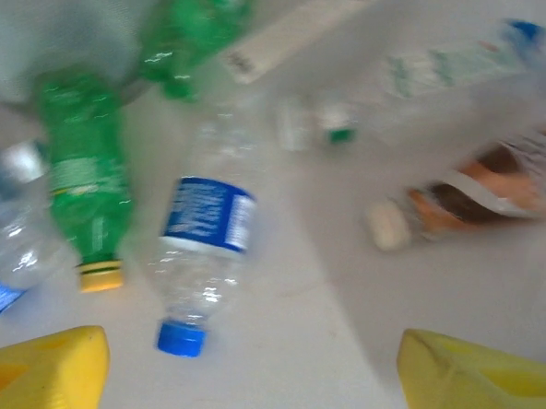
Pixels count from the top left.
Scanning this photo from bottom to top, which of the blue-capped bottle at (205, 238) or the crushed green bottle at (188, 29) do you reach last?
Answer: the crushed green bottle
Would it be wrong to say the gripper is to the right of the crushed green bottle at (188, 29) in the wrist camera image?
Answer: no
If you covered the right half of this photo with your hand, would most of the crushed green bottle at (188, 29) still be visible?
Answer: yes
